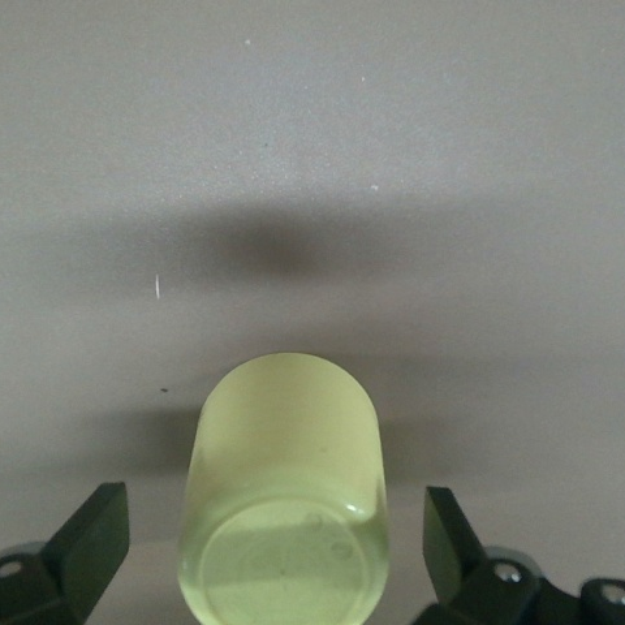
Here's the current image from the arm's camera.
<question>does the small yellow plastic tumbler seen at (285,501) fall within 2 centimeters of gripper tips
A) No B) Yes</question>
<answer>A)</answer>
